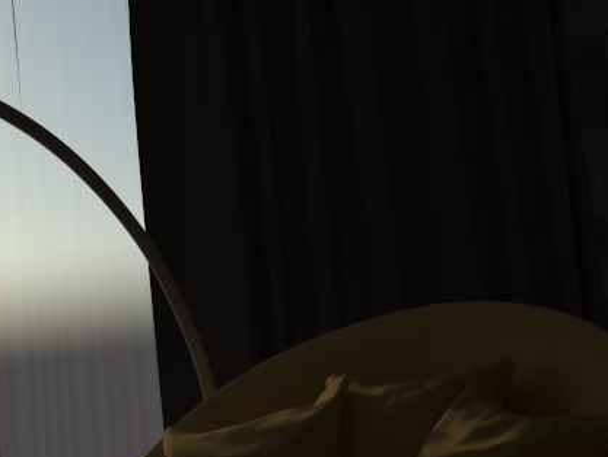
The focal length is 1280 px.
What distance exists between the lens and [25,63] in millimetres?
4996

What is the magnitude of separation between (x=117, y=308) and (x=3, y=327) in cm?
44

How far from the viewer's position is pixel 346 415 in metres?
3.29

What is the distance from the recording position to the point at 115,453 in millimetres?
4932

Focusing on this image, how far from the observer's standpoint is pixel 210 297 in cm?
477

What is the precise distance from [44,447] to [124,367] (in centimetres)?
43

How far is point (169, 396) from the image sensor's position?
4633 millimetres

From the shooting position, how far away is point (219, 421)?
363cm

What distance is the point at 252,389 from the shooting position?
368 centimetres

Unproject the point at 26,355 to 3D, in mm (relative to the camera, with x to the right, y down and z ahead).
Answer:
(-1047, 479, 4798)

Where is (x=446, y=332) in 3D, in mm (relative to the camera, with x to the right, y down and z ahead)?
(390, 285, 3516)

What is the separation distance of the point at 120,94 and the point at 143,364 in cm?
107

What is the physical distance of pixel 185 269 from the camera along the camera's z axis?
15.6 feet

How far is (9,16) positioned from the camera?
16.2ft

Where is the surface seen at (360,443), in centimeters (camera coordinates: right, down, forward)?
(14, 54, 320)

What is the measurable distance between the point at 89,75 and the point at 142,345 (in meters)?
1.08
